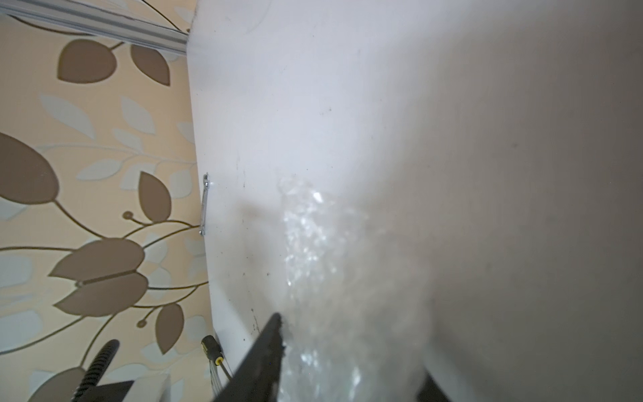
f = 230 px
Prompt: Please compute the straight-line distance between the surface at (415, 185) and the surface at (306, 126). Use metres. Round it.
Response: 0.07

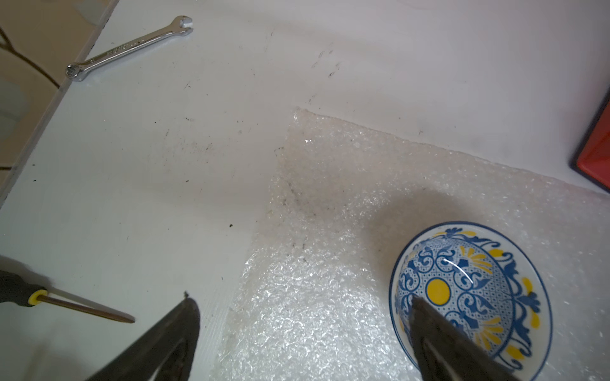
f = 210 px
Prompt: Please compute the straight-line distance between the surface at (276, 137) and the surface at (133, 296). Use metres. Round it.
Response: 0.22

